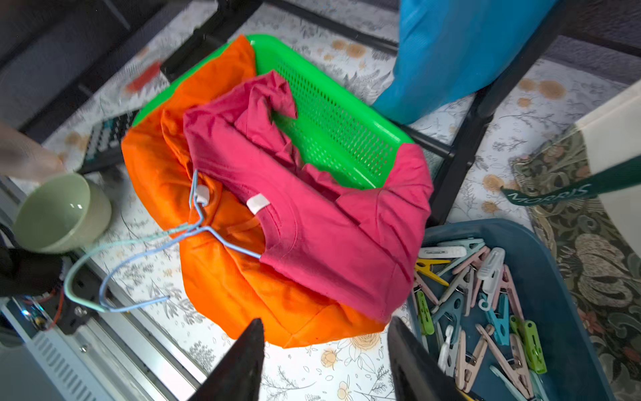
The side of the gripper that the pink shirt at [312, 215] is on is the left.
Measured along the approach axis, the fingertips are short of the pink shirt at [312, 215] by 164 millimeters.
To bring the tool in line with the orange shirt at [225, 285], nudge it left.
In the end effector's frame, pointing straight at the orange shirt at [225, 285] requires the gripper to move down.
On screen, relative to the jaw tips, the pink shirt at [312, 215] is higher.
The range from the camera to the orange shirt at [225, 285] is 221 millimeters.
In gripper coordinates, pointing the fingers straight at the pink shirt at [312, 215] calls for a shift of 15 millimeters left and 41 millimeters down.
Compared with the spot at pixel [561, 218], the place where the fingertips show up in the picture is lower.
